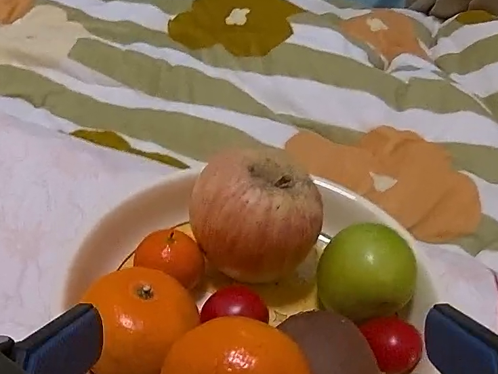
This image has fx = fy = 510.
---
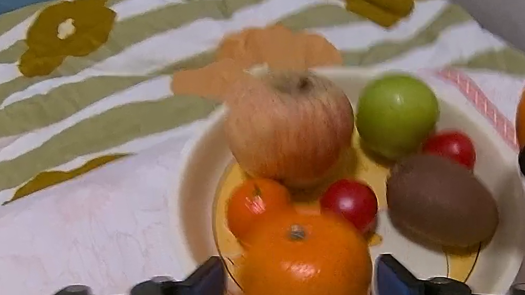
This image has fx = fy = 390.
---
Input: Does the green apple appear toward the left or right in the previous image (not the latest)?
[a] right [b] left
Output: a
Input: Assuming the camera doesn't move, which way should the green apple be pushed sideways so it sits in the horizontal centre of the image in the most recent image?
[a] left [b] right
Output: a
